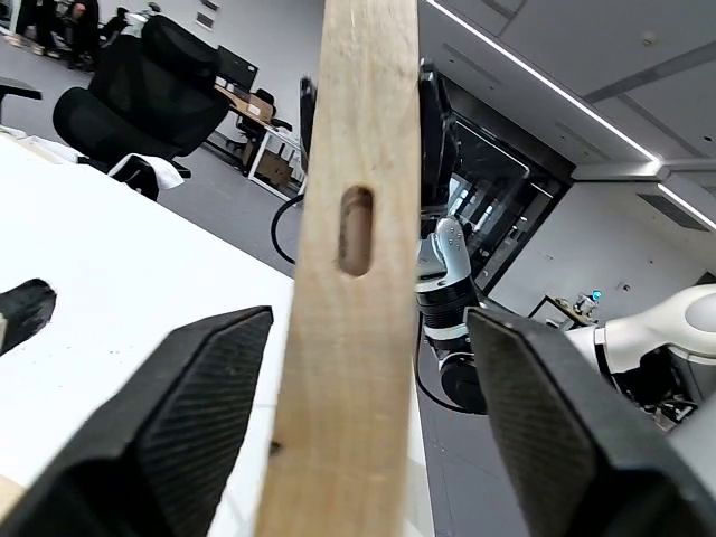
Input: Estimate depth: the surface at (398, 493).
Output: 7.9cm
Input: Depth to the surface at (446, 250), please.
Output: 31.2cm
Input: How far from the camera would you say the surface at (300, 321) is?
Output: 8.6cm
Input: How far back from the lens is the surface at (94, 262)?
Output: 40.7cm
